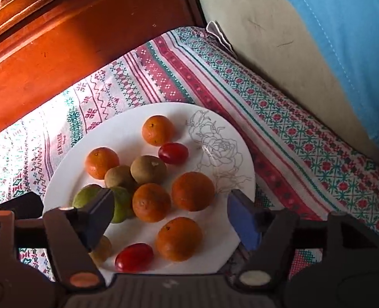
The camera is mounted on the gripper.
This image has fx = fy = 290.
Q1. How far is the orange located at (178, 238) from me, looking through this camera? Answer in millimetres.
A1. The camera is 193 millimetres from the orange located at (178, 238).

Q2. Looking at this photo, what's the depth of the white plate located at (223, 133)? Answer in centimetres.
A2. I'd say 25.7 centimetres.

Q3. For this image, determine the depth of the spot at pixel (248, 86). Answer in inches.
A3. I'd estimate 11.1 inches.

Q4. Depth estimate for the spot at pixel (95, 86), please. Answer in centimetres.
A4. Roughly 37.7 centimetres from the viewpoint.

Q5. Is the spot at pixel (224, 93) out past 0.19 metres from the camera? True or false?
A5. True.

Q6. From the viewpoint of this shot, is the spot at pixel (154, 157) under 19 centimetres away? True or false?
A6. False.

